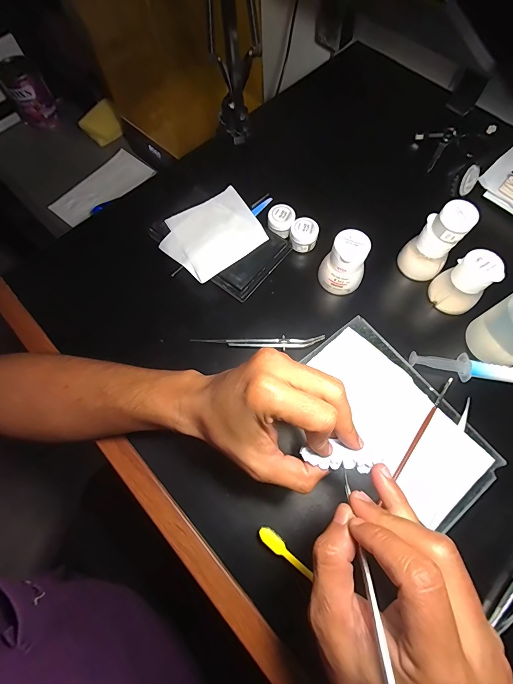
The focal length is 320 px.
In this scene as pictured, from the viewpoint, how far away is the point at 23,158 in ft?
3.05

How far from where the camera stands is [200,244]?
14.89 inches

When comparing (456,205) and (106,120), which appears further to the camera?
(106,120)

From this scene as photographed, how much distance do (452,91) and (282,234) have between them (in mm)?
278

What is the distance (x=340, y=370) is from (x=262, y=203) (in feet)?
0.74

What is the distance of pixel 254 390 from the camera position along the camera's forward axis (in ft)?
0.67

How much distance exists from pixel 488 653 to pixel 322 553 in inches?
3.18

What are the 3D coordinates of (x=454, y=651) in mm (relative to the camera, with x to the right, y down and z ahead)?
(85, 133, 139)

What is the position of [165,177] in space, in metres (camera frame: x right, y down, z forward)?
(-0.131, -0.235, 0.461)

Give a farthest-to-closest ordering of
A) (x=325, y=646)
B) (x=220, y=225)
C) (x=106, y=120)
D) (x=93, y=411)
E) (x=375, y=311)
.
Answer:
(x=106, y=120)
(x=375, y=311)
(x=220, y=225)
(x=93, y=411)
(x=325, y=646)

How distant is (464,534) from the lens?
285mm

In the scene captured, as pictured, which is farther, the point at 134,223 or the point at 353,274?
the point at 134,223

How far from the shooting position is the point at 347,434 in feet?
0.74

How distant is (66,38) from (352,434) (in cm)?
94.0

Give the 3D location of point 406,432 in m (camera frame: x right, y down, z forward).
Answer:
(0.148, 0.089, 0.318)

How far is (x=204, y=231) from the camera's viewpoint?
0.39 meters

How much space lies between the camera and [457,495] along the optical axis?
0.967 ft

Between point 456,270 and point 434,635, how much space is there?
313 millimetres

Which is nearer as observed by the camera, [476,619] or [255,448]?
[476,619]

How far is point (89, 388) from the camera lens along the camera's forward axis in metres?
0.27

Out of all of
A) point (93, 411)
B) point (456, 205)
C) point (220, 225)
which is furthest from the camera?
point (220, 225)

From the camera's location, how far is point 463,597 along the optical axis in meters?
0.16

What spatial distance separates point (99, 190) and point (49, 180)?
45.9 centimetres
